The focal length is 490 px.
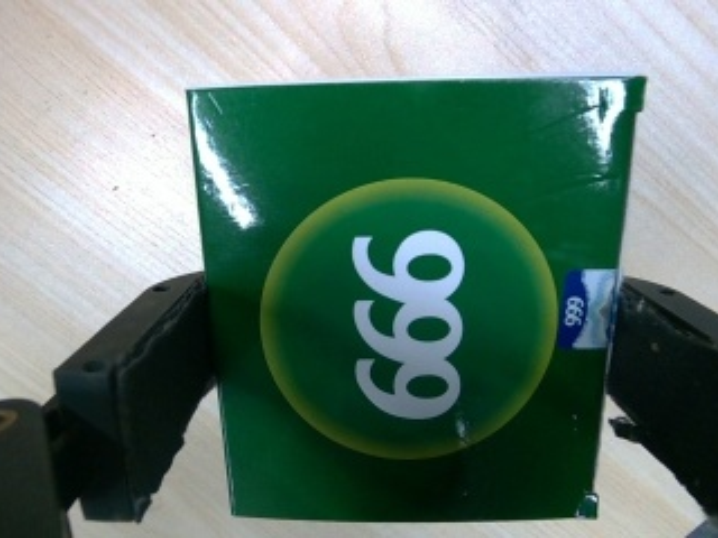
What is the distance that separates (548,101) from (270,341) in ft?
0.20

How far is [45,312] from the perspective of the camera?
172 millimetres

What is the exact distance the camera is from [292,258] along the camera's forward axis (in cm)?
8.2

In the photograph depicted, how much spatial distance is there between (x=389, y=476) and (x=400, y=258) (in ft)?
0.14

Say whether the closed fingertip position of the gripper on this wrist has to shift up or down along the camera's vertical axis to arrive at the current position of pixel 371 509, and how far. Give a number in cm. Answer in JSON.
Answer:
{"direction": "down", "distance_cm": 4.0}

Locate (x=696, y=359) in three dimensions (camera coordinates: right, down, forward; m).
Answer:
(0.048, 0.013, 0.069)

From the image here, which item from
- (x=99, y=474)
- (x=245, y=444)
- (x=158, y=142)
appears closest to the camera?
(x=99, y=474)

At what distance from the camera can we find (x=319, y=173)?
0.08m

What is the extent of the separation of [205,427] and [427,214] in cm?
14.0

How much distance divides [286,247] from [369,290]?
1.6 centimetres

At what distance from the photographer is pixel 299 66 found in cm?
15.0

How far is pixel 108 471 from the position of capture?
0.215 ft

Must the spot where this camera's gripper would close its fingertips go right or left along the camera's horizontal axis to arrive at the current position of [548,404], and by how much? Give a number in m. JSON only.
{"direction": "right", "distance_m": 0.025}

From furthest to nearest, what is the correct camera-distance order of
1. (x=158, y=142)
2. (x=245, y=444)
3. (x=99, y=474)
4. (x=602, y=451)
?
(x=602, y=451), (x=158, y=142), (x=245, y=444), (x=99, y=474)

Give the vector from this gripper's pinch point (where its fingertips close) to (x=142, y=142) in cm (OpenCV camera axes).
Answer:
(-7.9, -4.7, 4.4)

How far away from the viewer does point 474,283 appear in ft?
0.27

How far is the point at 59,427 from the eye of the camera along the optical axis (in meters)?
0.06

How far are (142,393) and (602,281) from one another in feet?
0.24

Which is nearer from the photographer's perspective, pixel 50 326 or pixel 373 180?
pixel 373 180

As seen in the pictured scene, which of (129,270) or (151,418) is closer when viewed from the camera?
(151,418)

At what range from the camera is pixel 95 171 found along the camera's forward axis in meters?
0.16

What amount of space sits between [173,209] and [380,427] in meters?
0.11

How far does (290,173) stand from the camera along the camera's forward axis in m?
0.08

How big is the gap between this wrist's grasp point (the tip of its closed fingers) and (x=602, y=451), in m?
0.12

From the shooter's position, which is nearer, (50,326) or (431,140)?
(431,140)

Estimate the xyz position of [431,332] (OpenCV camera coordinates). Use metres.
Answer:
(0.013, 0.011, 0.084)

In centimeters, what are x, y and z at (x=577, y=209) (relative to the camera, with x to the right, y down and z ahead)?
(3.5, -1.0, 7.8)
